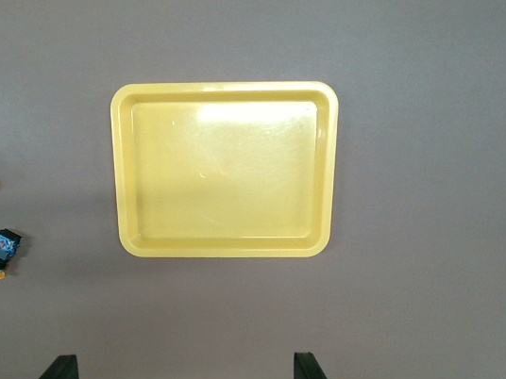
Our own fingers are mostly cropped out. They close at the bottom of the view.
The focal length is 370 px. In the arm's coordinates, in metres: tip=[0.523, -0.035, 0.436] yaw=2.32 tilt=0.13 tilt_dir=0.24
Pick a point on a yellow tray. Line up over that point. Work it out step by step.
Yellow tray: pixel (122, 169)
Going straight down, the gripper lands at: (218, 203)
Gap right in the picture ≈ -0.145 m
Gap up in the picture ≈ 0.058 m
Picture right, in the arm's axes = (cos(yaw), sin(yaw)) = (cos(2.32), sin(2.32)) = (-0.681, 0.732)
Picture up, in the arm's axes = (-sin(yaw), cos(yaw)) = (-0.732, -0.681)
Move = gap right × picture right + gap up × picture up = -0.145 × (-0.681, 0.732) + 0.058 × (-0.732, -0.681) = (0.056, -0.146) m
New position = tip + move = (0.523, -0.035) + (0.056, -0.146) = (0.579, -0.181) m
Distance to move = √(0.056² + (-0.146)²) = 0.156 m
Lined up before the move (within 0.02 m)? 0.156 ≥ 0.02, so no
